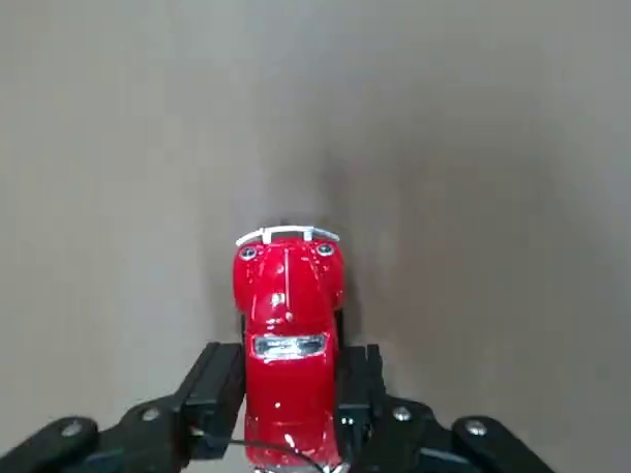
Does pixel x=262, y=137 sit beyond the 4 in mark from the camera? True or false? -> True.
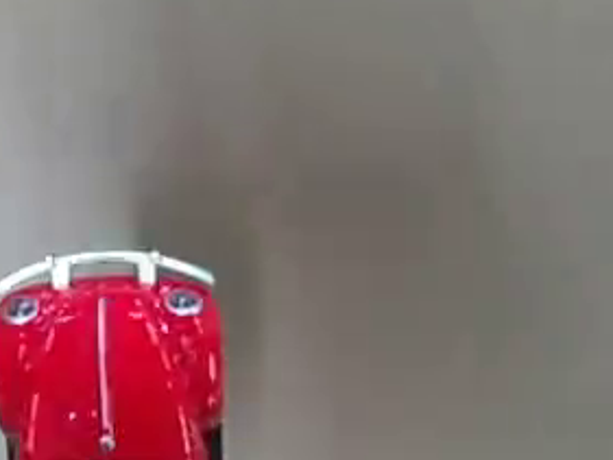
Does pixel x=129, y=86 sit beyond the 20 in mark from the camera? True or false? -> False.
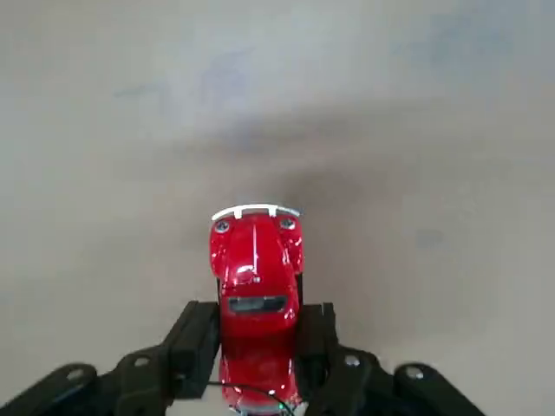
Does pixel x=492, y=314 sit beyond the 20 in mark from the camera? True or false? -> False.
